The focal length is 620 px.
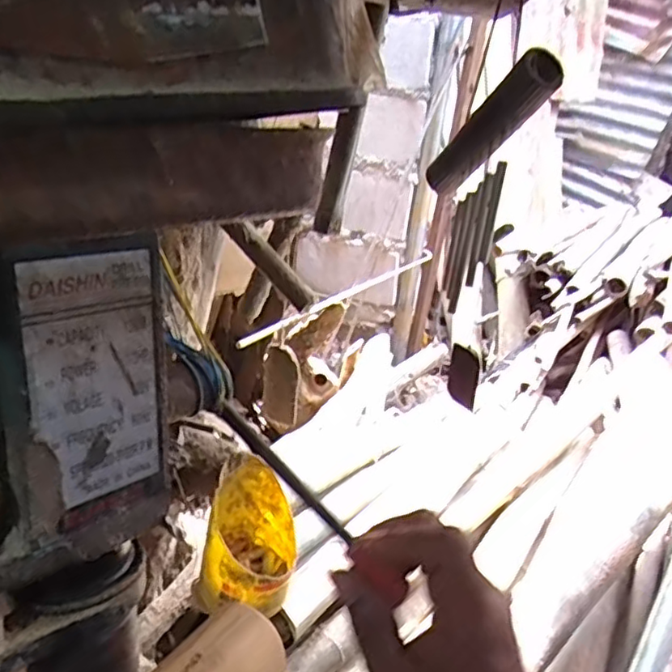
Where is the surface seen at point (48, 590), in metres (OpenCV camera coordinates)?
(-0.101, 0.090, 0.218)

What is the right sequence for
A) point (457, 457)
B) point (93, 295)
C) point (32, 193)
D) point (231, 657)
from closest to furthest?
point (32, 193), point (93, 295), point (231, 657), point (457, 457)

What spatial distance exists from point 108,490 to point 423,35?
6.132 ft

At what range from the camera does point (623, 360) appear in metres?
1.829

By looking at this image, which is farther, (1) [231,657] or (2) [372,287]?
(2) [372,287]

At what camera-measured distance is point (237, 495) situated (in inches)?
25.84

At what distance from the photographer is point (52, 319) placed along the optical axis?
0.578ft

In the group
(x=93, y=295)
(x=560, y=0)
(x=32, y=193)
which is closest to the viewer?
(x=32, y=193)

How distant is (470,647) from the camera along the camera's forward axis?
259 millimetres

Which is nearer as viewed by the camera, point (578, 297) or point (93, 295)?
point (93, 295)

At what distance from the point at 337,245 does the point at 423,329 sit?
44.2 cm

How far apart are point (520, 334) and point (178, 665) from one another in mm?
1922

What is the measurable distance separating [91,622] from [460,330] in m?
2.150

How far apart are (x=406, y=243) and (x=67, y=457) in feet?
6.260

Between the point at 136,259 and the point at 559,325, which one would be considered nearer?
the point at 136,259

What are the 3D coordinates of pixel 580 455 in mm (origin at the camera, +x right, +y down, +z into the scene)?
(481, 235, 1214)

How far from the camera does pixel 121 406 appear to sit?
0.200 metres

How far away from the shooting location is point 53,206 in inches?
5.19

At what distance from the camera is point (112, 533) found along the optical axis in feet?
0.683

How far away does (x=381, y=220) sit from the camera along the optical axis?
2.001m

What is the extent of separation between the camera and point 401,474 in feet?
4.806

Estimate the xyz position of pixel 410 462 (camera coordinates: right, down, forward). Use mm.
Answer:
(179, 302, 1474)

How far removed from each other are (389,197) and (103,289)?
6.200ft
